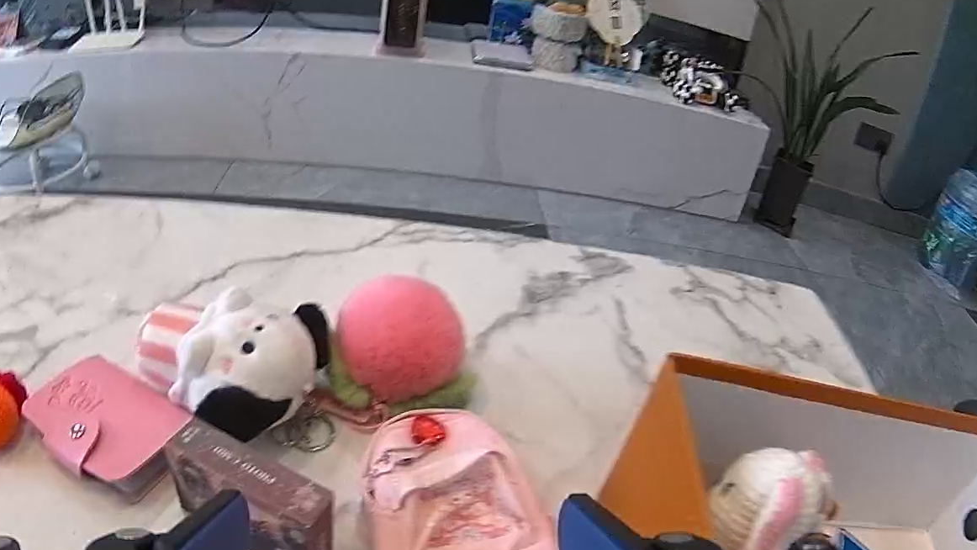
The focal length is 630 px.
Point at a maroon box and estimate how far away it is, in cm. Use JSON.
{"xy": [289, 509], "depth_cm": 27.6}
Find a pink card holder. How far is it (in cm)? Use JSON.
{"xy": [102, 422], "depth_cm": 34.1}
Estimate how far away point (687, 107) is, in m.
1.41
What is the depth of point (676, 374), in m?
0.28
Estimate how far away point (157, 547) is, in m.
0.10
